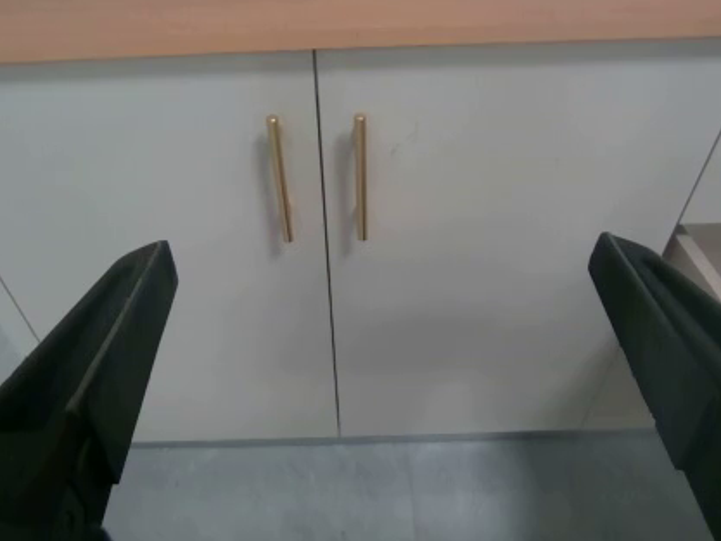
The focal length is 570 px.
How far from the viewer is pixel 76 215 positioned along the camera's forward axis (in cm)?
59.7

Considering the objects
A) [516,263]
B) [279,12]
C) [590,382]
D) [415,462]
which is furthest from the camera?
[415,462]

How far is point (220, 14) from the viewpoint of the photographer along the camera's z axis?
50.4 cm

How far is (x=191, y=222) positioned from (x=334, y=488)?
0.575 metres

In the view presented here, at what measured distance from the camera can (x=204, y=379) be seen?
0.805 metres

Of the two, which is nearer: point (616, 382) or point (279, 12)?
point (279, 12)

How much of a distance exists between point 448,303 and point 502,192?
17.5 cm

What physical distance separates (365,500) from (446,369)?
0.309 m

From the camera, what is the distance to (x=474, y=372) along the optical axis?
0.825 m

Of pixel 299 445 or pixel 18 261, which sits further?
pixel 299 445

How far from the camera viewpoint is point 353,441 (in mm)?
1020

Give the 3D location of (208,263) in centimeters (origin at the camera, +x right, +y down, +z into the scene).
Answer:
(-18.1, -0.8, 65.4)

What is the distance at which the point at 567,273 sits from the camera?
692 millimetres

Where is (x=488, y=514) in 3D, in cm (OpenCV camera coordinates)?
(21.3, 41.2, 94.0)

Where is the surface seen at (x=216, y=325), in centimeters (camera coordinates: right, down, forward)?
(-19.0, 7.3, 72.8)

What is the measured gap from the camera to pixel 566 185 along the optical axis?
23.63 inches

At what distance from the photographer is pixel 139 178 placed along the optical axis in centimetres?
57.0

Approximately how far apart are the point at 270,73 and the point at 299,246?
206 mm

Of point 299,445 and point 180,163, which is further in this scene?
point 299,445

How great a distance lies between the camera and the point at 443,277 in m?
0.688

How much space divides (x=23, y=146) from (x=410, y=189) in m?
0.389

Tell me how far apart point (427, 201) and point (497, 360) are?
31.1cm

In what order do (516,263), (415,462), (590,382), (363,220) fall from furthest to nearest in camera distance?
1. (415,462)
2. (590,382)
3. (516,263)
4. (363,220)
